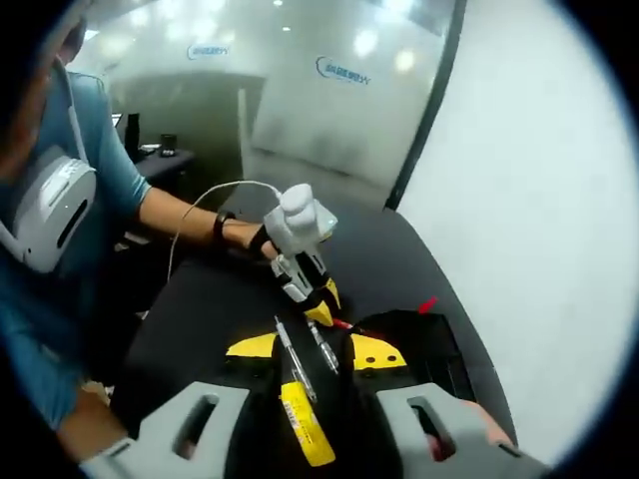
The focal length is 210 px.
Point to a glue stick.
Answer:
(305,424)

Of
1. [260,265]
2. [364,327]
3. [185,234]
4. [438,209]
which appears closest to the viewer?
[364,327]

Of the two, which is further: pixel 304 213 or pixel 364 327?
pixel 364 327

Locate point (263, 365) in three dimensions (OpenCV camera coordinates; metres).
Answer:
(-0.021, 0.050, 0.071)

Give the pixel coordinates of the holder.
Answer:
(424, 349)

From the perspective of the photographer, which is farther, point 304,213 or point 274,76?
point 274,76

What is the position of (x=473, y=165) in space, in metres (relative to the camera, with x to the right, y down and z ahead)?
(0.523, -0.245, 0.533)

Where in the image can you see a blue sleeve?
(110,170)

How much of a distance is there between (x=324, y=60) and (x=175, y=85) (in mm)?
738

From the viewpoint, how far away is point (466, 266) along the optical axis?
51.1 centimetres

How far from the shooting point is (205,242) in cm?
33.2

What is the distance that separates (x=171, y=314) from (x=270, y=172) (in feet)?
2.804

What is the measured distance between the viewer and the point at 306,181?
1.008 m

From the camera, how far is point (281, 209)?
0.850 ft

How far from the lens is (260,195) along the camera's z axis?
669 mm

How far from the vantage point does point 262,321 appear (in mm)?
295

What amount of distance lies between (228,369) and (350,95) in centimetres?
100.2

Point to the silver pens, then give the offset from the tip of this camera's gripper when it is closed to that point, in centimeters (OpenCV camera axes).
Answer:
[295, 359], offset (-4.1, 10.8, 12.3)

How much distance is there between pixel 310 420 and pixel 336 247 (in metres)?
0.412

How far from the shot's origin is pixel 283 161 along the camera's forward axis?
951 millimetres

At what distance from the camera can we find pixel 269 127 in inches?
33.65
